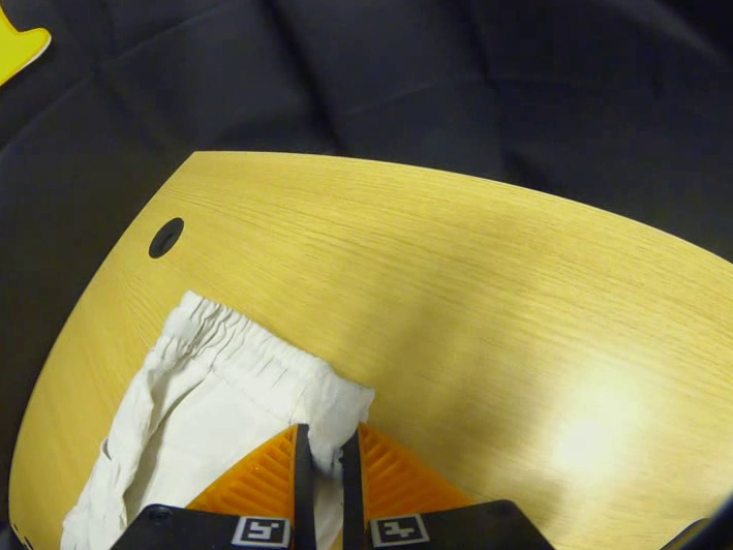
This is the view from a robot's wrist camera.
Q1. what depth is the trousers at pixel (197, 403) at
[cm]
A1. Roughly 16.9 centimeters.

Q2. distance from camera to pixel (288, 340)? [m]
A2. Roughly 0.184 meters.

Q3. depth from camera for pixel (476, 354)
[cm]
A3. Roughly 15.1 centimeters.

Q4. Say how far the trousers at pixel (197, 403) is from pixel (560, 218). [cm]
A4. Roughly 26.1 centimeters.

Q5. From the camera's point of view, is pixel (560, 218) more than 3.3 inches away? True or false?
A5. True.

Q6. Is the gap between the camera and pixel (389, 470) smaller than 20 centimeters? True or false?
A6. True.

